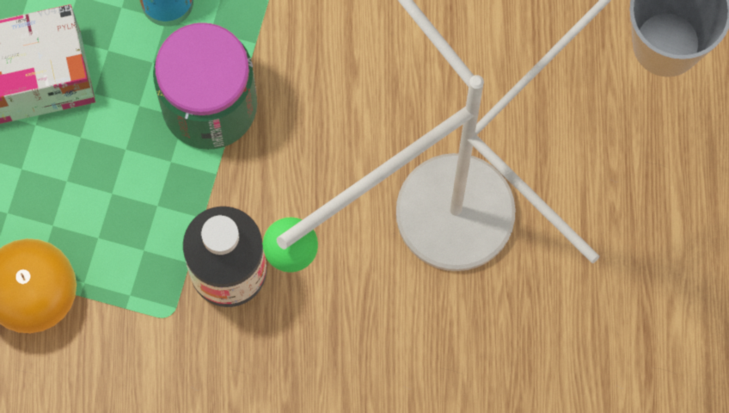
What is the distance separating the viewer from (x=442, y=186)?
220.0cm

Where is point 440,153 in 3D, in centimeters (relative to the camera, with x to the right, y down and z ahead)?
(6.7, -4.7, 222.2)

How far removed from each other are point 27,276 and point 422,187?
0.355m

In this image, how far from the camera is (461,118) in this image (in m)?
1.871

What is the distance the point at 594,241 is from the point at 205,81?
14.74 inches

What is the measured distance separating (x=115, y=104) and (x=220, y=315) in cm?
21.3

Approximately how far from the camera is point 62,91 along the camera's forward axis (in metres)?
2.177

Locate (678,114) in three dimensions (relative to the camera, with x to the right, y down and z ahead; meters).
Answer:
(0.280, -0.082, 2.231)

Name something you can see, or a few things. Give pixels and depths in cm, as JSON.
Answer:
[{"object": "ball", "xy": [294, 251], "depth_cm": 177.9}, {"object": "jar", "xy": [205, 86], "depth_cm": 211.2}]

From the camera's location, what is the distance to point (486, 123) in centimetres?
195.7

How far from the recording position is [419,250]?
218.7cm

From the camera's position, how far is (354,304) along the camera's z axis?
2189 millimetres

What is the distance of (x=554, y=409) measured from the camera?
85.36 inches

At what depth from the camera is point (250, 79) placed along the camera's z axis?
6.997 ft

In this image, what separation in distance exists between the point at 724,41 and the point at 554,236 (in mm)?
237
